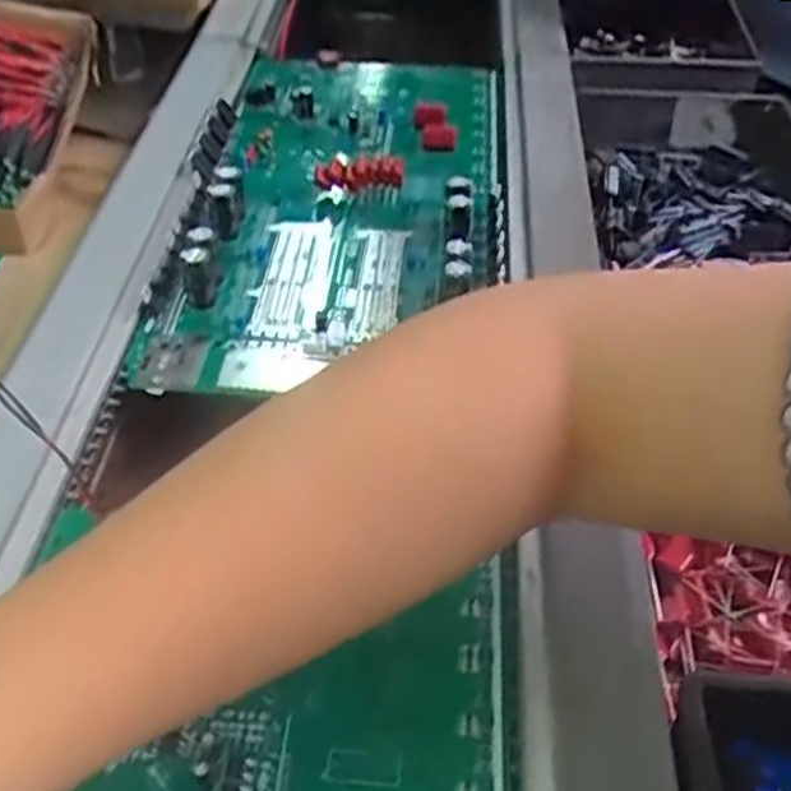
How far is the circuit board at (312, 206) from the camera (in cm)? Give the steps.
Opposite edges: (155, 280), (503, 277)
Real span ≈ 20.2 cm
Span in the image = √((503 − 155)² + (280 − 277)²) = 348 px
Focal length ≈ 890 px
Depth = focal length × real span ÷ span in the image = 890 × 20.2 ÷ 348 = 51.7 cm
